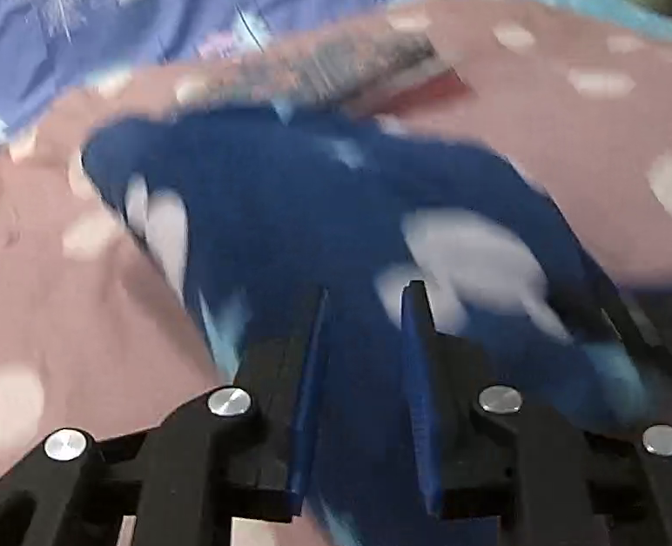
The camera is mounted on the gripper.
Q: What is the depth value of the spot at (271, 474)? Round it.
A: 0.07 m
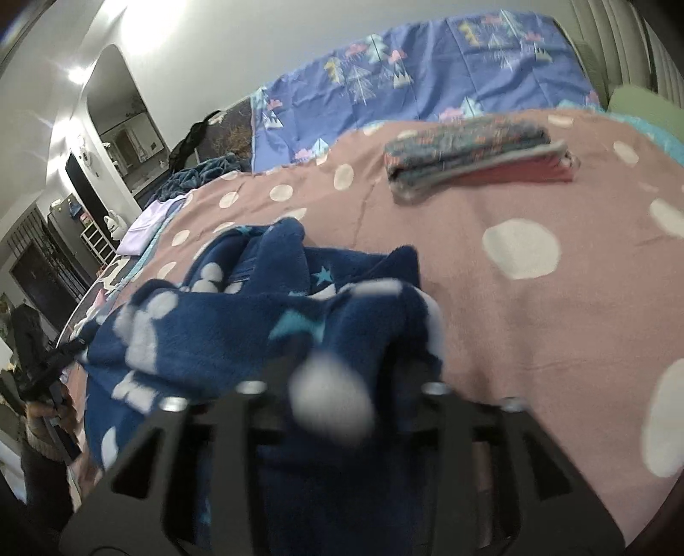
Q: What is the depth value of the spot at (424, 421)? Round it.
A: 0.07 m
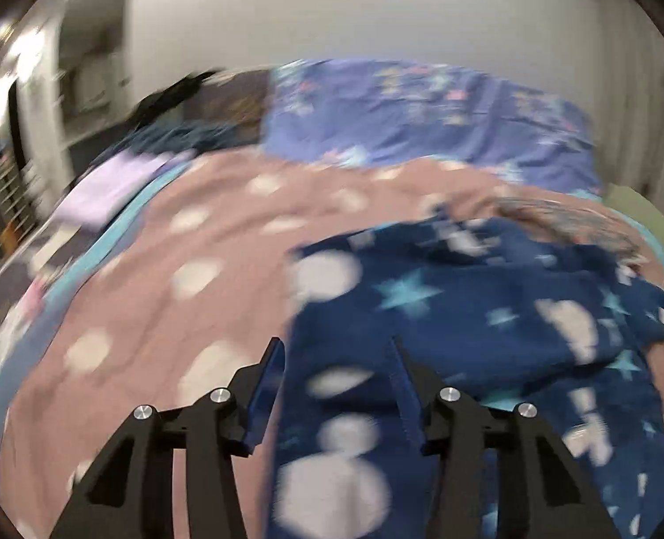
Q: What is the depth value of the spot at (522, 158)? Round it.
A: 0.81 m
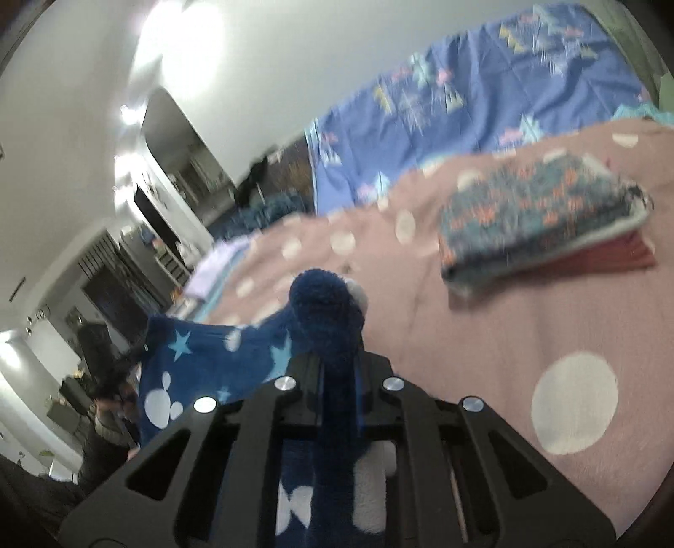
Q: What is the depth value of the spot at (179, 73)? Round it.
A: 1.33 m
